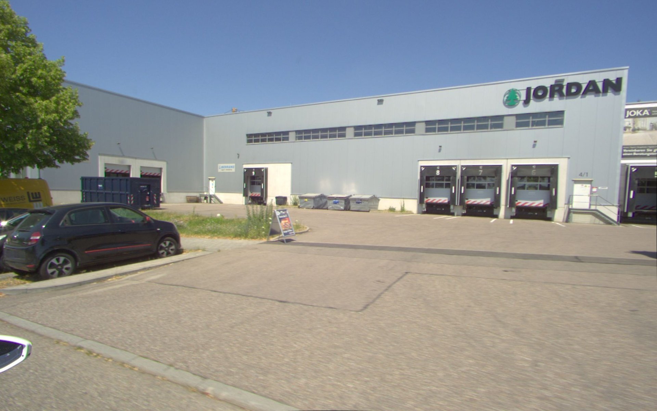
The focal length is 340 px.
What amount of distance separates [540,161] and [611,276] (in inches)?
1011

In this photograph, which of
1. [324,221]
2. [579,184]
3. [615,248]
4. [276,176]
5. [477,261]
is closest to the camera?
[477,261]

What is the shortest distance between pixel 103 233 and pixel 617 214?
32.1m

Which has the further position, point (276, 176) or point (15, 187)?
point (276, 176)

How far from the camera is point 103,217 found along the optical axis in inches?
310

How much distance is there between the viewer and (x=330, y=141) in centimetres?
3684

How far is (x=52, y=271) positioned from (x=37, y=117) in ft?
23.4

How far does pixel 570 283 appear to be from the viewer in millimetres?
5375

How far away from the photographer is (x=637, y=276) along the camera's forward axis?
5608 millimetres

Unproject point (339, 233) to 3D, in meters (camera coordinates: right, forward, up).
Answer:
(0.42, 12.99, -0.79)

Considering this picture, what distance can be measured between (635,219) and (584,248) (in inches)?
1004

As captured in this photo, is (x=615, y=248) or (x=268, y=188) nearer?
(x=615, y=248)

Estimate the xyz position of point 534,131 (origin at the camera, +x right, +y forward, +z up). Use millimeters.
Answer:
(16952, 27698, 6331)

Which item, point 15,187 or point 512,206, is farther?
point 512,206

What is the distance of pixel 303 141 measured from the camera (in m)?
38.4

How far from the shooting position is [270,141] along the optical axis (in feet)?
134

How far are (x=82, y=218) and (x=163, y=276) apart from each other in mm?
2645

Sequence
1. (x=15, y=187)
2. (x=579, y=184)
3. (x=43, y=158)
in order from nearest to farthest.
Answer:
(x=43, y=158)
(x=15, y=187)
(x=579, y=184)

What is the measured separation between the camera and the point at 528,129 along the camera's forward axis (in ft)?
91.6

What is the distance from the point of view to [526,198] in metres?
28.4

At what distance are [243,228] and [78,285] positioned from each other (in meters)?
6.67

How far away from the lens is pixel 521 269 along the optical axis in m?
6.35

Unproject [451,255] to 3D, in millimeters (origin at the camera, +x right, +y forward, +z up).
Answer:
(2830, 7762, -969)
